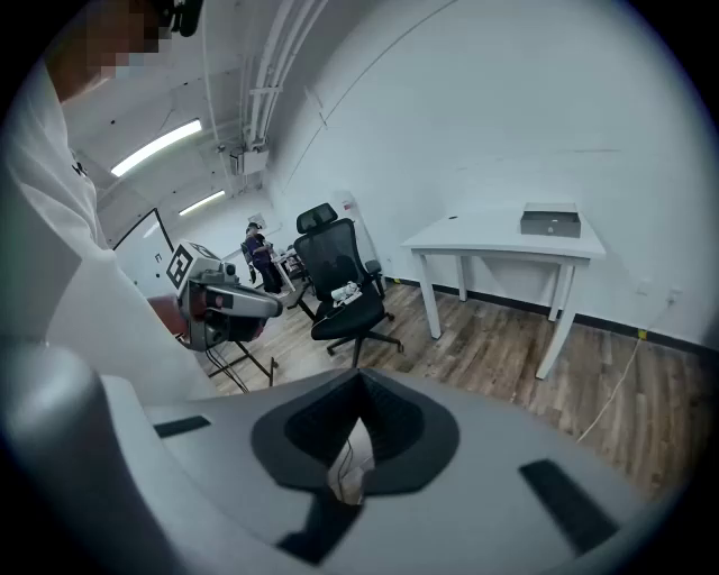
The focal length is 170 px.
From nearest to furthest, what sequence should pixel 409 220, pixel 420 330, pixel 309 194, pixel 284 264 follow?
pixel 420 330, pixel 409 220, pixel 309 194, pixel 284 264

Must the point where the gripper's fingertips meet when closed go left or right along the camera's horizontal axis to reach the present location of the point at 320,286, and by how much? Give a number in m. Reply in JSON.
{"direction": "left", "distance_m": 0.284}

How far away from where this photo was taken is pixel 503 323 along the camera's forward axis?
0.958 meters

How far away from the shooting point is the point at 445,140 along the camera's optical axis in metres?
0.791

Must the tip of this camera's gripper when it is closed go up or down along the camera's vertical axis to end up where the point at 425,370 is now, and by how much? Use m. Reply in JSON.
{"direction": "down", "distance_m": 0.485}

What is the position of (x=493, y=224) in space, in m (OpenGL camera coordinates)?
(0.625, 0.283, -0.649)

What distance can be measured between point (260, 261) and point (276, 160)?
1956 millimetres

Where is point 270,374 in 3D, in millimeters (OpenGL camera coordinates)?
(-789, -791, -1286)

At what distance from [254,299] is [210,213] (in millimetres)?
5143

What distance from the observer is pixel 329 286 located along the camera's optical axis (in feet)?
4.047

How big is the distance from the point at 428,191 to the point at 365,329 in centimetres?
105.3

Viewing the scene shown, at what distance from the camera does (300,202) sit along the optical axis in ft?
9.186

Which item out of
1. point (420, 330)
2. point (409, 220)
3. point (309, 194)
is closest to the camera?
point (420, 330)

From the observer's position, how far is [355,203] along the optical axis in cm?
176.0

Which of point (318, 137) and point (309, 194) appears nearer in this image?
point (318, 137)

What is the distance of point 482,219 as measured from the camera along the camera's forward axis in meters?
0.757

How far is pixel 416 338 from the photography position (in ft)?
3.950

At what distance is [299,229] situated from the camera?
1175 mm

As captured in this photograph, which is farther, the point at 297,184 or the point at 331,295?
the point at 297,184

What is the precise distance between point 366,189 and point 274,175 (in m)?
2.776

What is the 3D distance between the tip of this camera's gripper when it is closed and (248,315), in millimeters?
183

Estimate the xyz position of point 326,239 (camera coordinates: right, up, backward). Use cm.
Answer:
(-24.5, 32.5, -119.5)

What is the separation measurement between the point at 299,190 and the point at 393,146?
206.6cm

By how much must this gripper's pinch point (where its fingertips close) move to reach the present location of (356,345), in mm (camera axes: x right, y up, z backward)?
(-18, -385, -1071)

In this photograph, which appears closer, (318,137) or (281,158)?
(318,137)

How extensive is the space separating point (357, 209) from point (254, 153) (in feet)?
7.351

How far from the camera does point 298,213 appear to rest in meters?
3.148
